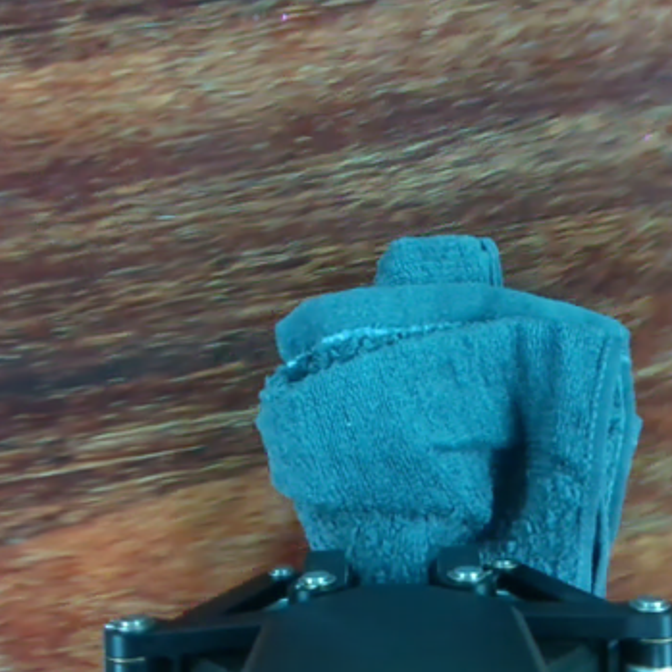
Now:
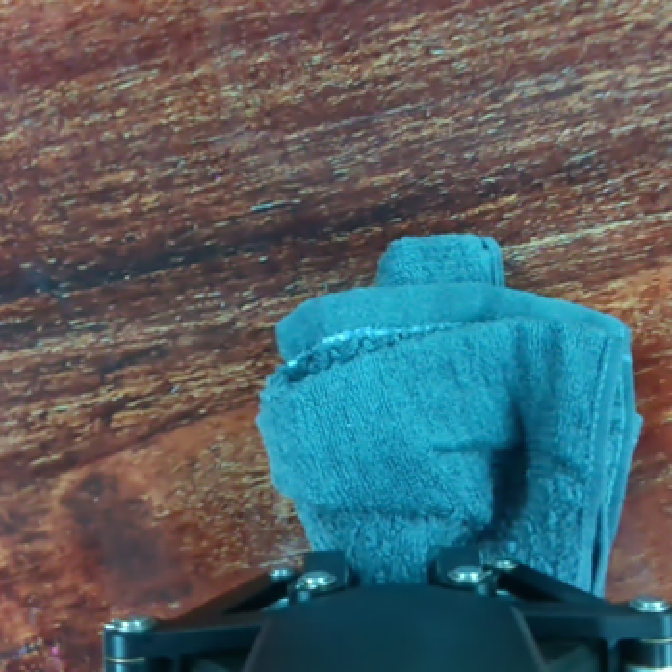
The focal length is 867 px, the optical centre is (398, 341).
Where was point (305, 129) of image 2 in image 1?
[27, 286]
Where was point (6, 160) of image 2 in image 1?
out of view
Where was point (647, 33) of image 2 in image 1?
[377, 209]
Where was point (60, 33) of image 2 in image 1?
out of view
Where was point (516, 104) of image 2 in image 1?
[242, 272]
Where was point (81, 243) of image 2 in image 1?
out of view
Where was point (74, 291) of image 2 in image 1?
out of view
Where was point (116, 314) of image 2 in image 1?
out of view
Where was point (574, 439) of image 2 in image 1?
moved
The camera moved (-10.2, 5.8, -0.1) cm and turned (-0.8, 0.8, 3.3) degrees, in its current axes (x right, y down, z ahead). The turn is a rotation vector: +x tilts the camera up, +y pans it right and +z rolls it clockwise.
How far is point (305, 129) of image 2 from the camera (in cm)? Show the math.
Match in image 1: (27, 286)
Lens distortion: small
Corrected for the turn = (27, 286) rotated by (0.8, -0.8, -3.3) degrees = (9, 295)
Shift in x = 9 - 305 = -296 px
Pixels from centre = 9 - 398 = -389 px
Depth = (focal length * move right - pixels from centre * move ahead) / shift = (867 * (-10.2) - (-389) * (-0.1)) / (-296) = (-8843.4 - 38.9) / (-296) = -8882.3 / (-296) = 30.0 cm
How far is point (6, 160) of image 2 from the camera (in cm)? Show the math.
Match in image 1: out of view, so can't triangulate
Depth by eye: about 29.8 cm
